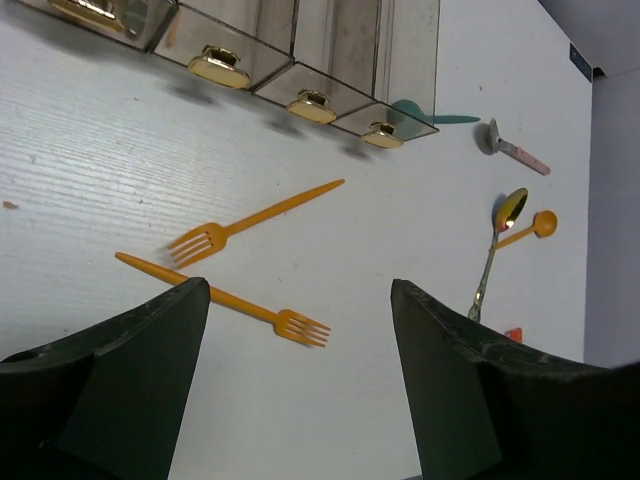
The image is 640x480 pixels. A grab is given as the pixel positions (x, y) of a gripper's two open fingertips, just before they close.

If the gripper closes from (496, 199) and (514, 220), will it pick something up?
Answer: Yes

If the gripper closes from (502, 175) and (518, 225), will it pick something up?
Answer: Yes

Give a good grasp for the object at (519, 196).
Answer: [[488, 203], [511, 236]]

